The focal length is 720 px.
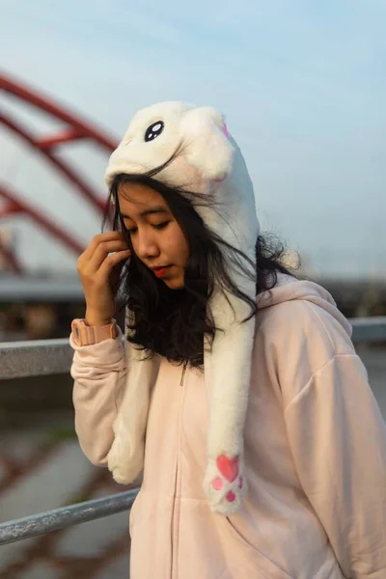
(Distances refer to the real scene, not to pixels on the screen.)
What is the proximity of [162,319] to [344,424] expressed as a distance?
0.43 meters

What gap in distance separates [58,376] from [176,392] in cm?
885

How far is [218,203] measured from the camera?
1.31 meters

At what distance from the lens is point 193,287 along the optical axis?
1.38 meters

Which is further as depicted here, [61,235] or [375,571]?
[61,235]

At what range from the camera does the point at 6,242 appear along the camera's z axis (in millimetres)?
33719

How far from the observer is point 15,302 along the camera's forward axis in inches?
892

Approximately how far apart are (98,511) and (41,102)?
2234cm

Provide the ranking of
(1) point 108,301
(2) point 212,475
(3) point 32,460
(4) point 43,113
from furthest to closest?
(4) point 43,113 → (3) point 32,460 → (1) point 108,301 → (2) point 212,475

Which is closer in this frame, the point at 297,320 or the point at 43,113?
the point at 297,320

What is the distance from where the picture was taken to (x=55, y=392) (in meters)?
9.05

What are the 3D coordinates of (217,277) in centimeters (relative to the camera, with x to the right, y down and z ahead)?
(5, -2, 134)

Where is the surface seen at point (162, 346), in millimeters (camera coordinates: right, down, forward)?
(-61, 116, 1458)

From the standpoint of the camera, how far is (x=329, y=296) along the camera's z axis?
56.9 inches

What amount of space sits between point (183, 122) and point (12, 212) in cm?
2717

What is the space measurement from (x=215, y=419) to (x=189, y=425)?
0.37ft

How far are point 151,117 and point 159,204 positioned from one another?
0.55 ft

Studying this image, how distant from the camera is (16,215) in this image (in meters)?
27.5

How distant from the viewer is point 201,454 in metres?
1.34

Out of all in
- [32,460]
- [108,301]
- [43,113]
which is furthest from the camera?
[43,113]

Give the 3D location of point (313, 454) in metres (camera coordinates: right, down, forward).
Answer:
(0.22, 0.30, 1.31)

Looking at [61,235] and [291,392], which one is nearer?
[291,392]

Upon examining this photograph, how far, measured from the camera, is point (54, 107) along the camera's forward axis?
22875 millimetres
